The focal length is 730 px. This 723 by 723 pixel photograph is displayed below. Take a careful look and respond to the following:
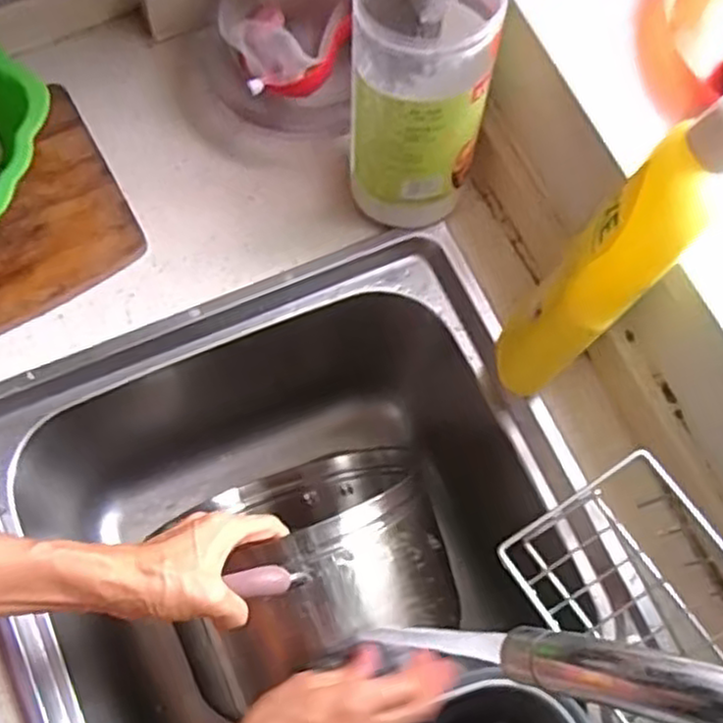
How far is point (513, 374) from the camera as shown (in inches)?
22.53

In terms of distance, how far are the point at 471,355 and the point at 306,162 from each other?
0.719 ft

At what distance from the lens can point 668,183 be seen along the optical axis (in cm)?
42.9

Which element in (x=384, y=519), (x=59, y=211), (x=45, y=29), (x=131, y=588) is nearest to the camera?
(x=131, y=588)

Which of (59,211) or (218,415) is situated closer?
(59,211)

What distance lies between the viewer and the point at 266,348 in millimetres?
636

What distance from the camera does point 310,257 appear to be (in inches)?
25.00

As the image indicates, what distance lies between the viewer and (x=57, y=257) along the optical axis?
60.8 cm

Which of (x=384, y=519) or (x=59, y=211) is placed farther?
(x=59, y=211)

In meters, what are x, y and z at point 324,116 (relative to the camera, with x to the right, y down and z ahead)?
(-0.036, -0.198, 0.661)

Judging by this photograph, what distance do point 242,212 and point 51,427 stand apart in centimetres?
24.5

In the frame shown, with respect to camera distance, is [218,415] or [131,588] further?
[218,415]

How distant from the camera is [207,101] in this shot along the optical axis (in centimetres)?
67.5

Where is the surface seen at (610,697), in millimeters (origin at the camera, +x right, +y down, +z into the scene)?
(84, 115, 238)

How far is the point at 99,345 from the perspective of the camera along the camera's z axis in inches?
23.04

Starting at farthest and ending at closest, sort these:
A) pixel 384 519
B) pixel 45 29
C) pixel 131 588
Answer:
pixel 45 29, pixel 384 519, pixel 131 588

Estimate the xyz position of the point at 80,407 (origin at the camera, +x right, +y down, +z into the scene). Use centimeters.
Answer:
(-23.5, 4.0, 58.9)

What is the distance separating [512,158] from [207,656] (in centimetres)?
47.1

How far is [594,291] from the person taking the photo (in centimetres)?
48.3

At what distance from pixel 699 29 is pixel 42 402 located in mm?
565

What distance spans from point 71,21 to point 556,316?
1.683 feet

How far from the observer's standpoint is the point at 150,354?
0.595 m

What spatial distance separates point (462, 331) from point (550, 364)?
4.26 inches
